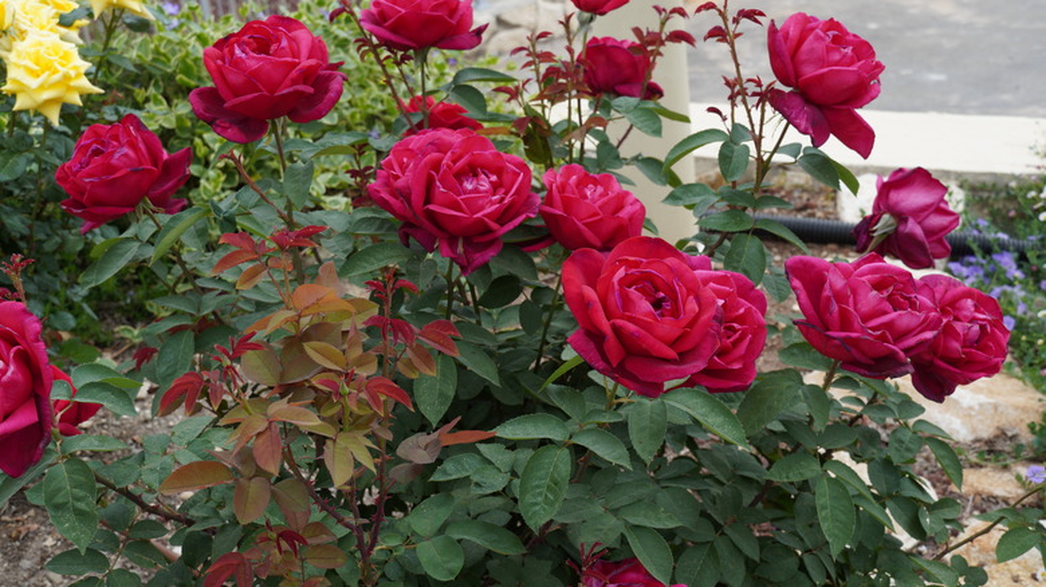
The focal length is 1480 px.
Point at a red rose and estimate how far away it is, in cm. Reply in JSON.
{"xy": [455, 193], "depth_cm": 96.2}
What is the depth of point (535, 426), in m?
0.955
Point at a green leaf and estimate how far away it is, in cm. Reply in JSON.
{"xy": [71, 501], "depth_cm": 95.4}
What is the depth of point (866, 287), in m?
0.958
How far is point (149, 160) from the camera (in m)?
1.087
